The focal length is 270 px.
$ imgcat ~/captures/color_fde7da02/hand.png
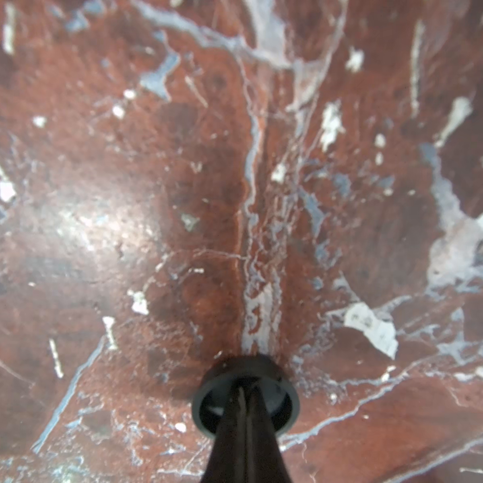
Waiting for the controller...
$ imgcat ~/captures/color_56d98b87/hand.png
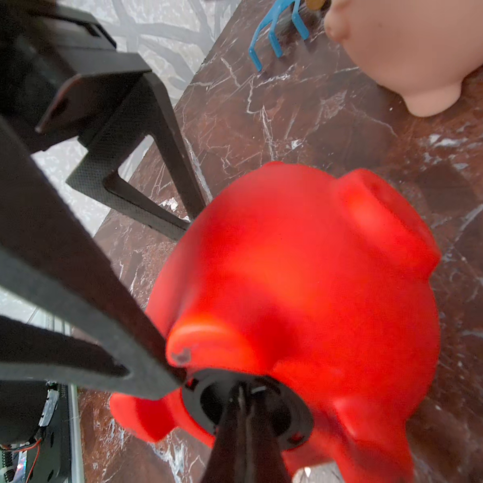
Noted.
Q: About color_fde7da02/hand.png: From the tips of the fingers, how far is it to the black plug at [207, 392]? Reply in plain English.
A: Distance from the claw tips to the black plug at [207, 392] is estimated at 0.015m.
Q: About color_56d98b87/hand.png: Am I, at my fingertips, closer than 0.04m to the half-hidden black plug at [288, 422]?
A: Yes
